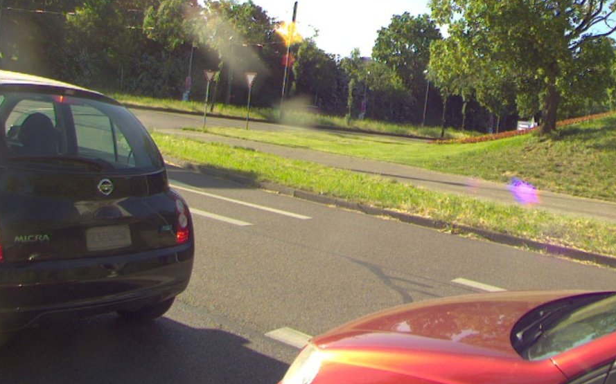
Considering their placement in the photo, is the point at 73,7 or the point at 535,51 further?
the point at 73,7

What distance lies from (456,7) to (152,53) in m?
58.2

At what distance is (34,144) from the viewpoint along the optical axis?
16.0 feet

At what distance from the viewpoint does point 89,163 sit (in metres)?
3.85

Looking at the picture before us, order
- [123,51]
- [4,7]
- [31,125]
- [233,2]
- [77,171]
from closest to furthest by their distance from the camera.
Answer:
1. [77,171]
2. [31,125]
3. [233,2]
4. [4,7]
5. [123,51]

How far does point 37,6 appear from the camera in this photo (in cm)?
6514

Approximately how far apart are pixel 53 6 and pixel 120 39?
23.0 ft

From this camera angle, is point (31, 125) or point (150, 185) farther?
point (31, 125)

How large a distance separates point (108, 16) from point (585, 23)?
6082 cm

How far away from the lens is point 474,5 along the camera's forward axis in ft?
64.7

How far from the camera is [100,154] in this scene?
13.5 feet

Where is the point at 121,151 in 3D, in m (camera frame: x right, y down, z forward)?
(-1.12, -0.24, 4.29)

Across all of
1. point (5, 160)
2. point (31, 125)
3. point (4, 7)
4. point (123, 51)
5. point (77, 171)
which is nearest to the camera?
point (5, 160)

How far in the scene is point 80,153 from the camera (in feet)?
13.3

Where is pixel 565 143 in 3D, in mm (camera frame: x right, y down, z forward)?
(8675, -1547, 22219)

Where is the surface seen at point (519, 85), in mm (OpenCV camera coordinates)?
(12828, -6208, 40031)

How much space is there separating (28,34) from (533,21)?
58918mm

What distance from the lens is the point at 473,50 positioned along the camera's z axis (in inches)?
785

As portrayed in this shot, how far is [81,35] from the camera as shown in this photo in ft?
245

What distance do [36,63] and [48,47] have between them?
1946 mm

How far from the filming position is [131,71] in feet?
246

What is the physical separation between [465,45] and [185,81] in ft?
197

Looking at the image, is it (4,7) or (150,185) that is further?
(4,7)
